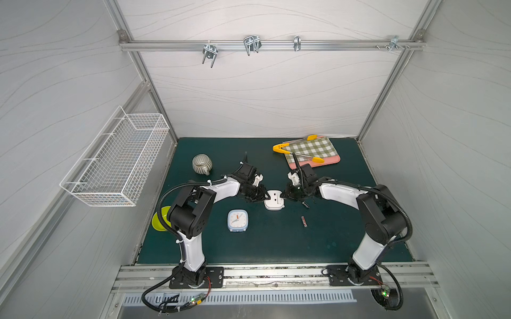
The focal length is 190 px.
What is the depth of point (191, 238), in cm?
51.2
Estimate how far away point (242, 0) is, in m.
0.73
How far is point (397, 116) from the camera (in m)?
0.95
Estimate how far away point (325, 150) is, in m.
1.17
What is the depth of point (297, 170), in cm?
78.7
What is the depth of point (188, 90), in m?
1.01
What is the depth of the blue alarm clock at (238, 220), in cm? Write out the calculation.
Real size ≈ 9.6 cm
Edge pixels: (227, 220), (248, 220)
Apparent size = 248 - 227 = 21 px
Depth = focal length * real size / apparent size = 190 * 9.6 / 21 = 86.9 cm
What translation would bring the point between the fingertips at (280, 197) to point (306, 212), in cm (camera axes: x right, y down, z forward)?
12.5, 7.4, 0.8
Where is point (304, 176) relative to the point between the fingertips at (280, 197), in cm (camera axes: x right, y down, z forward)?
7.8, -11.7, -16.2
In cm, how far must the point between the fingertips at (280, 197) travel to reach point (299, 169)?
21.7
